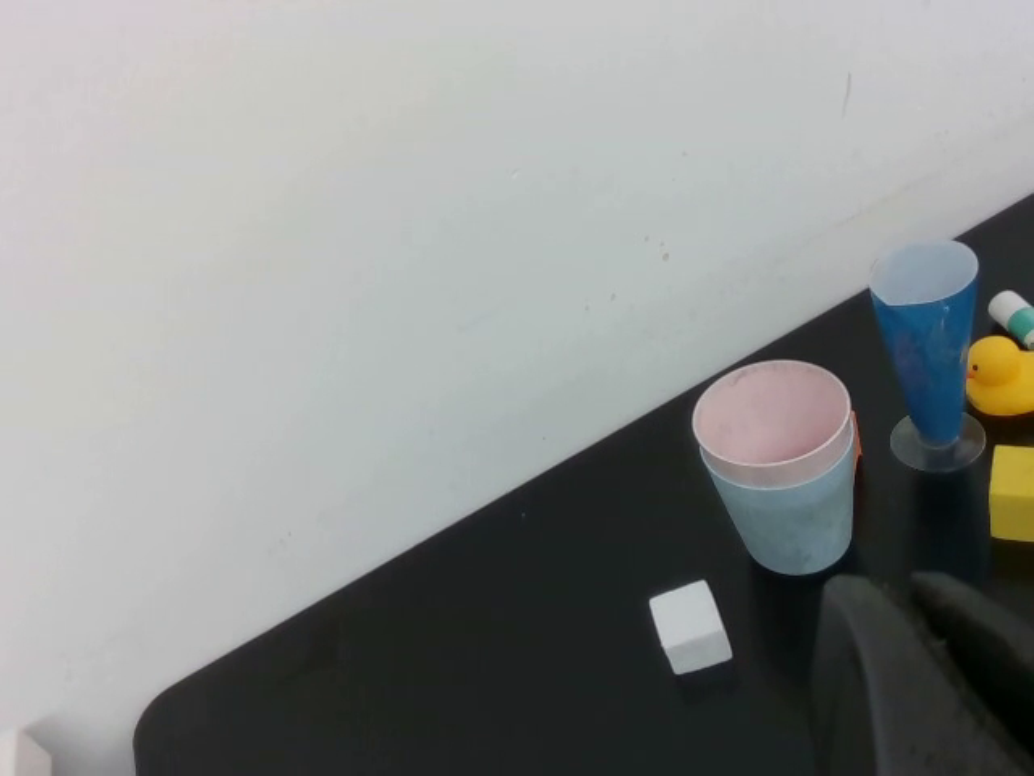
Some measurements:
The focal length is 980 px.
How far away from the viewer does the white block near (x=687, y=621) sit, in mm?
535 mm.
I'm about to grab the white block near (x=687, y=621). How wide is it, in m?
0.033 m.
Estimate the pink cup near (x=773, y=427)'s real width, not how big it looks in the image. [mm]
80 mm.
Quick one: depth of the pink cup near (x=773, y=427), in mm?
556 mm.
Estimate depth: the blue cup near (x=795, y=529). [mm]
530 mm.
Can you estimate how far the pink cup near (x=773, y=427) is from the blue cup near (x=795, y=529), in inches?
2.4 in.
